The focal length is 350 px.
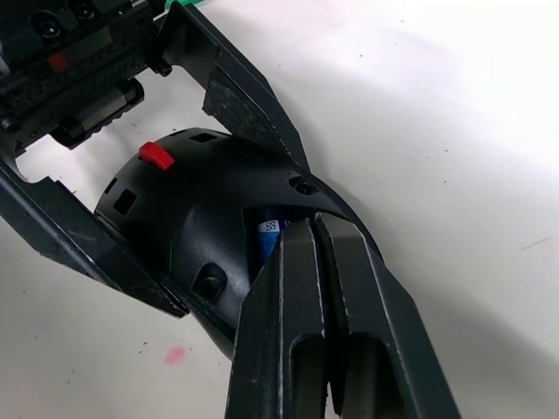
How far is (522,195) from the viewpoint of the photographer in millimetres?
131

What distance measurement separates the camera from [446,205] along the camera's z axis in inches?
5.17

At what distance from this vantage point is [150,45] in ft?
0.44

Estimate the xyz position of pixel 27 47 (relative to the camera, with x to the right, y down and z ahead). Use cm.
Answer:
(-6.5, -4.2, 9.0)

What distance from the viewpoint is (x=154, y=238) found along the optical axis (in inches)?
4.30

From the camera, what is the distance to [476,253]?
0.12 m

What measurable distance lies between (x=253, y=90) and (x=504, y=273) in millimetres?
106

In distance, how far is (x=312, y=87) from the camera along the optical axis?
0.17m

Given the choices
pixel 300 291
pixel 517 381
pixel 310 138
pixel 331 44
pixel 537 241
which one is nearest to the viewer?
pixel 300 291

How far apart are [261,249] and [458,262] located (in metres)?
0.07

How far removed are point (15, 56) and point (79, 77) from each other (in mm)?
26

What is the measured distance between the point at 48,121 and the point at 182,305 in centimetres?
7.9

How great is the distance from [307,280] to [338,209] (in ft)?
0.16

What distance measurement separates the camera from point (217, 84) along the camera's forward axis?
0.429 feet

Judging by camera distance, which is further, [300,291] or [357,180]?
[357,180]

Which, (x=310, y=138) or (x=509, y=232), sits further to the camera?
(x=310, y=138)

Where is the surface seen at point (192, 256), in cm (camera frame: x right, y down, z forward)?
(-2.5, 1.4, 10.3)

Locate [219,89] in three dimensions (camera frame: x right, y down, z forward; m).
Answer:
(-0.023, -0.045, 0.132)

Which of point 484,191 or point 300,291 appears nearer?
point 300,291

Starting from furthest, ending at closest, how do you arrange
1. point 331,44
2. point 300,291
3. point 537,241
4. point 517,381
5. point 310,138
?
1. point 331,44
2. point 310,138
3. point 537,241
4. point 517,381
5. point 300,291

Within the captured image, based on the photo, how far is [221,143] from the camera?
5.01 inches

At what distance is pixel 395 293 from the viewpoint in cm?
6.5

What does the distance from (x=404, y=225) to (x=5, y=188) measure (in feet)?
0.41
